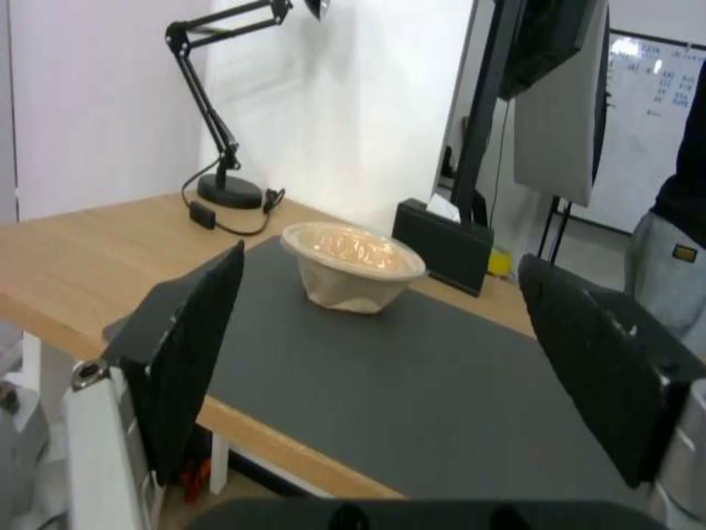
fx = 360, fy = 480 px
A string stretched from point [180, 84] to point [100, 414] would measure 112.2 centimetres.
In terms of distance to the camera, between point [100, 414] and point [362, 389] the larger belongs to point [362, 389].
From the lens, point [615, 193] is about 242.7 centimetres away.
